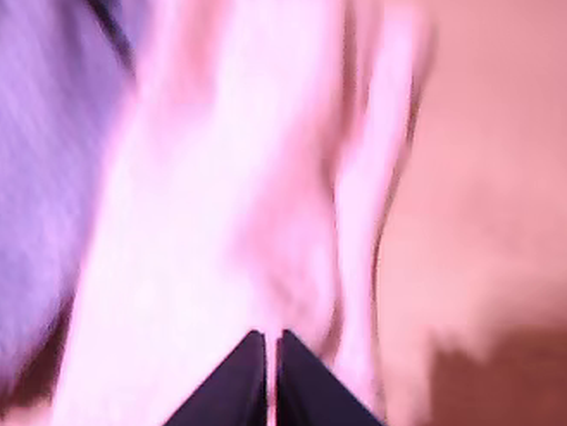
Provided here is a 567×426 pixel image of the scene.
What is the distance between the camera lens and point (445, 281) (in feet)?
0.896

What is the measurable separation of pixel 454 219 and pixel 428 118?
0.130ft

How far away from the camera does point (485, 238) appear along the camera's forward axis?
0.276 metres

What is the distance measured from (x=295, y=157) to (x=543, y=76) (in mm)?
103

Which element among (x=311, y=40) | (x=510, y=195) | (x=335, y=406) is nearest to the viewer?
(x=335, y=406)

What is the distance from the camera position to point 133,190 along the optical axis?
0.260 m

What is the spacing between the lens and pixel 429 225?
0.915 ft

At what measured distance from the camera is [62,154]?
10.76 inches

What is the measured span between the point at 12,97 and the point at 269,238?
0.107m

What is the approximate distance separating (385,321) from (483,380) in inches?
1.45

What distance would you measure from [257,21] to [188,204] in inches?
2.52

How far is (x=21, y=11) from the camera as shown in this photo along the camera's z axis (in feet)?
0.894

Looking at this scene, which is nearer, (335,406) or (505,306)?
(335,406)

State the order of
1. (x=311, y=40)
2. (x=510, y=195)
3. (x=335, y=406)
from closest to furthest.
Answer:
(x=335, y=406)
(x=311, y=40)
(x=510, y=195)

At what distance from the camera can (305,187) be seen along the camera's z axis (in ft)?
0.867

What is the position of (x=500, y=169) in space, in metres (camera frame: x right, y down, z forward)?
(0.078, -0.016, 0.283)

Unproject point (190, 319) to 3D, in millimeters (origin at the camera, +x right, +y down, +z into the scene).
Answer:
(-30, 34, 249)

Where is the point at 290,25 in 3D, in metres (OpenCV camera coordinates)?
(0.002, -0.062, 0.255)

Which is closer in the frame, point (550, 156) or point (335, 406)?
point (335, 406)

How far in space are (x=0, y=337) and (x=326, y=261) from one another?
4.31 inches

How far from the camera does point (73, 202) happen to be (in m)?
0.268

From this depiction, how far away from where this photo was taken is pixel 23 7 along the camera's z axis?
273mm

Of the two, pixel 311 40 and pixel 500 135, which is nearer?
pixel 311 40
